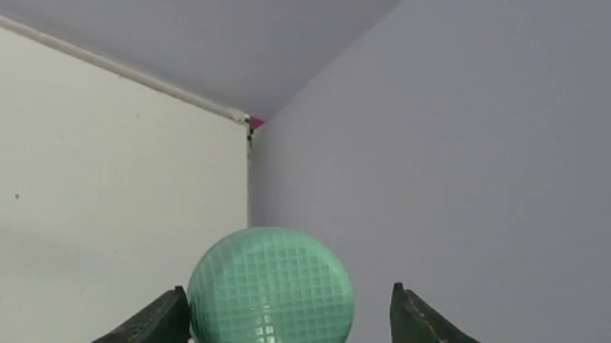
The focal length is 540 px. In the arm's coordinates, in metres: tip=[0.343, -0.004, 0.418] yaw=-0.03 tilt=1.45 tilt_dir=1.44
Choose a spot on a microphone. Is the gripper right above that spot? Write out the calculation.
Microphone: pixel (271, 304)
Going straight down, the gripper lands at: (290, 301)
Gap right in the picture ≈ -0.014 m
Gap up in the picture ≈ -0.008 m
Picture right, in the arm's axes = (cos(yaw), sin(yaw)) = (cos(-0.03), sin(-0.03)) = (1.000, -0.030)
Picture up, in the arm's axes = (-sin(yaw), cos(yaw)) = (0.030, 1.000)
Move = gap right * picture right + gap up * picture up = -0.014 * (1.000, -0.030) + (-0.008) * (0.030, 1.000) = (-0.014, -0.008) m
Goal = tip + move = (0.343, -0.004) + (-0.014, -0.008) = (0.329, -0.012) m
Length of the move = sqrt((-0.014)^2 + (-0.008)^2) = 0.016 m
Lined up (within 0.02 m)? 0.016 < 0.02, so yes
